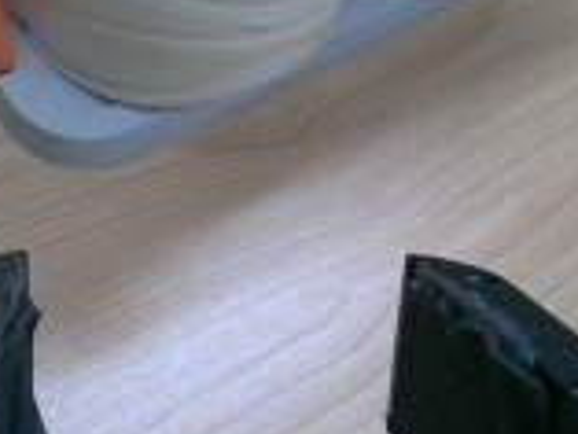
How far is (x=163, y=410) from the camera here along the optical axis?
0.18 m

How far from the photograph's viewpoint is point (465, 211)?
24.5cm

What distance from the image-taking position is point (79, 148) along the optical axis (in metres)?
0.20

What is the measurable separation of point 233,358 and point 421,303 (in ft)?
0.32

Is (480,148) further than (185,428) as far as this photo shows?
Yes

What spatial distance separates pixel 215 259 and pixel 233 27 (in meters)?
0.06

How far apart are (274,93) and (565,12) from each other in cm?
12.6

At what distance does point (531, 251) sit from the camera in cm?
24.5

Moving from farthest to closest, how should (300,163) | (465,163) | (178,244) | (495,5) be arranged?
(495,5), (465,163), (300,163), (178,244)

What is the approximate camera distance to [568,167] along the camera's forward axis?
270 mm

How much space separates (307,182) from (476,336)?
14.5 centimetres

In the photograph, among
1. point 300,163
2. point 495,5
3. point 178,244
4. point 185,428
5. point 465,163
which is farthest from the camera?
point 495,5

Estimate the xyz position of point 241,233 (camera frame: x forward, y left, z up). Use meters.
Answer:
(0.214, 0.013, -0.005)

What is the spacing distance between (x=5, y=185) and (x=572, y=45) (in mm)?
205

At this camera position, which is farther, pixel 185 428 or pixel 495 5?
pixel 495 5

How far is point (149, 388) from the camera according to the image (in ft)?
0.59

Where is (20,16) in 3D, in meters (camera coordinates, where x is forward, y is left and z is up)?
(0.207, 0.071, 0.053)

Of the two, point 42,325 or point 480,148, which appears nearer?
point 42,325

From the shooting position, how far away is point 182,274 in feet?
0.66

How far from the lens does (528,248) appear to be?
0.805 ft

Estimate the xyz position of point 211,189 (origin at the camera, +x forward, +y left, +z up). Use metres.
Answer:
(0.219, 0.022, 0.007)

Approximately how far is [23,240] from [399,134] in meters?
0.12

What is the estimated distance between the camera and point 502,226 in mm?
247
